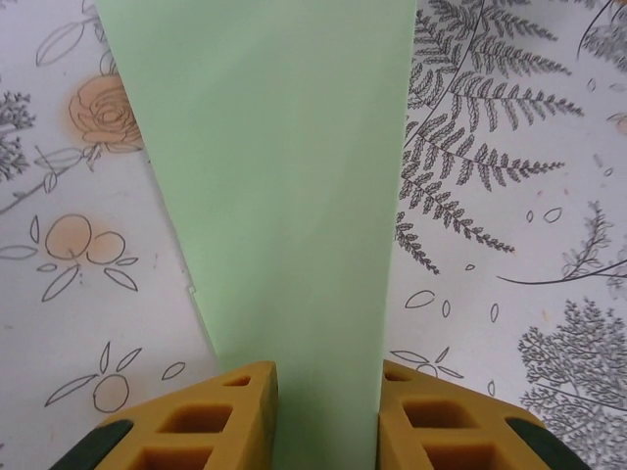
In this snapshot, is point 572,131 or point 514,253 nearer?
point 514,253

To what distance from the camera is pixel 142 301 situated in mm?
99

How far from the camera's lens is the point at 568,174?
0.451 feet

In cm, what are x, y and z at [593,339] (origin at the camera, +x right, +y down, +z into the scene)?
(8.7, 3.2, 11.7)

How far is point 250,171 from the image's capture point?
0.363ft

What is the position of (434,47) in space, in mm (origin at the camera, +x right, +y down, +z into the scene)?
(49, -73, 148)

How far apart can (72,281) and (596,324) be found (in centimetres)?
15.2

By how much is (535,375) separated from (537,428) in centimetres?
5.8

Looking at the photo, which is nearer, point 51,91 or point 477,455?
point 477,455

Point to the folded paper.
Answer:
(275, 176)

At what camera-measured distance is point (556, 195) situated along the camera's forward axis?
133 mm

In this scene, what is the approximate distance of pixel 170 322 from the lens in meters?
0.10

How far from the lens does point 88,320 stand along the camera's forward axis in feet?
0.31

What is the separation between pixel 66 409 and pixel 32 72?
3.87 inches

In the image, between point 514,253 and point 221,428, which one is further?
point 514,253

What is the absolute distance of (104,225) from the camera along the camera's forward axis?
0.10m

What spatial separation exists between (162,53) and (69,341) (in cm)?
8.9

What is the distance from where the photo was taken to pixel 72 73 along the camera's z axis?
0.12 metres
